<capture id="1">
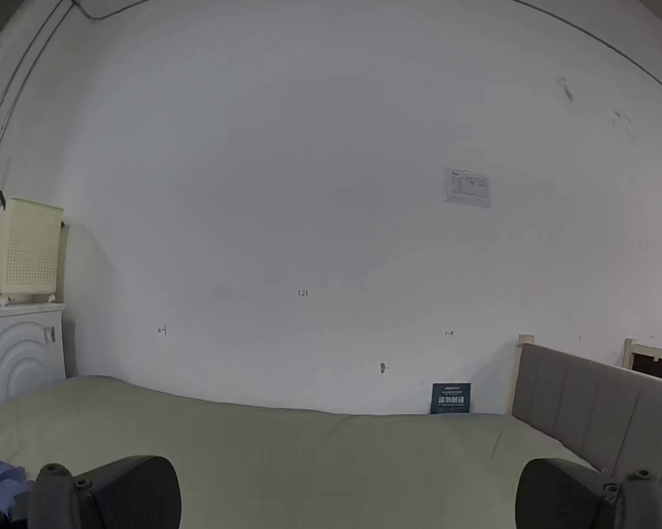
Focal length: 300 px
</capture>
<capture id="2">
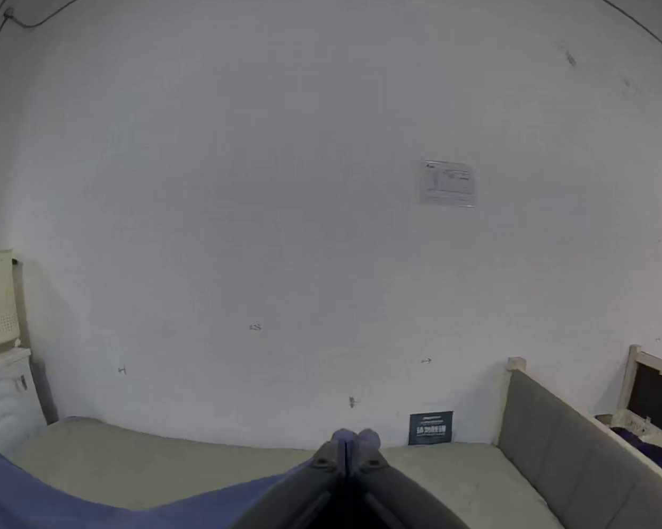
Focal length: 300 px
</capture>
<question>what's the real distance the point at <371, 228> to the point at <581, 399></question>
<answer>124.8 cm.</answer>
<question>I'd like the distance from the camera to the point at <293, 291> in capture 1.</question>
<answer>118.5 cm.</answer>
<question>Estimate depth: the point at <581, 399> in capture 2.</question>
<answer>97.1 cm.</answer>
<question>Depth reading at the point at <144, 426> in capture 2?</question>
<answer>101.5 cm.</answer>
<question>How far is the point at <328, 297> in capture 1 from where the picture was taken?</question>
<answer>117.8 cm.</answer>
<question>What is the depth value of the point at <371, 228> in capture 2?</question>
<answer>100.0 cm.</answer>
